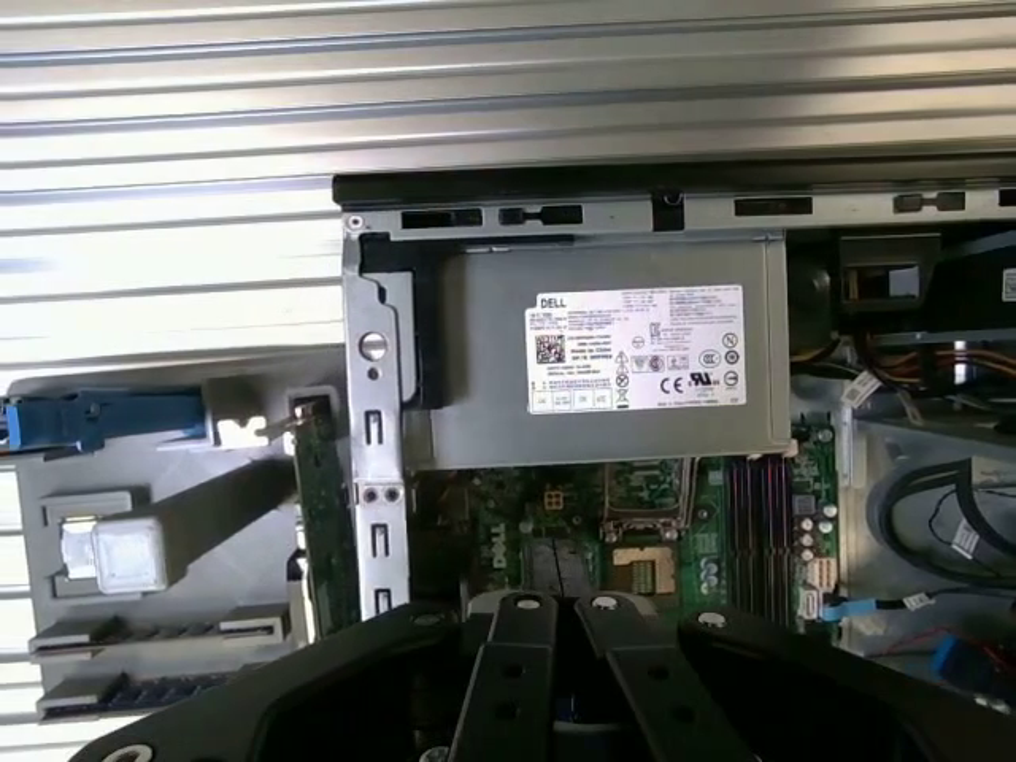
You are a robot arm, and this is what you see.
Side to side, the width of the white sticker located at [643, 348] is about 4 cm.
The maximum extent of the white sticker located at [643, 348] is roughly 8 cm.
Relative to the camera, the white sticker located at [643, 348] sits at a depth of 22 cm.
